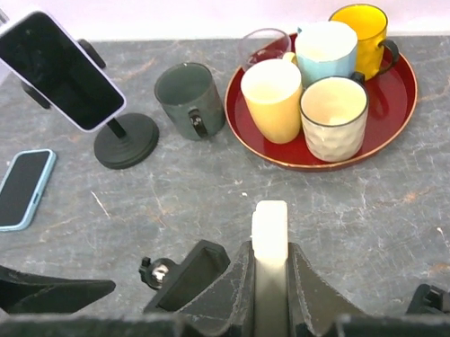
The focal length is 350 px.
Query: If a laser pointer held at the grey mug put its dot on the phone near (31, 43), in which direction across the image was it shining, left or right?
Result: Left.
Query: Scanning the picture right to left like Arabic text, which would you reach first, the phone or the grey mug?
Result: The grey mug.
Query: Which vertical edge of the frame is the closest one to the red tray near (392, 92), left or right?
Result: Right.
